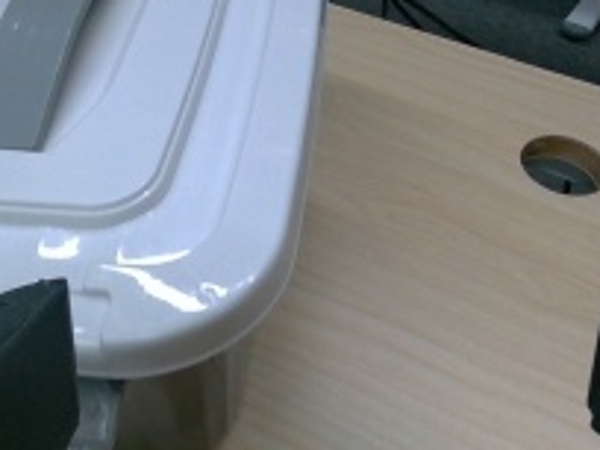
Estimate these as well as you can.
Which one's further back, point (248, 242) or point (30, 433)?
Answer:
point (248, 242)
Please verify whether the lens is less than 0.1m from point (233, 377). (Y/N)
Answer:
N
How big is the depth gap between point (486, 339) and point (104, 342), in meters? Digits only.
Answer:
0.157
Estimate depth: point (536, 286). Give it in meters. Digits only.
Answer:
0.318
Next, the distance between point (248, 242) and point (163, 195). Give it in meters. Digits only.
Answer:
0.031
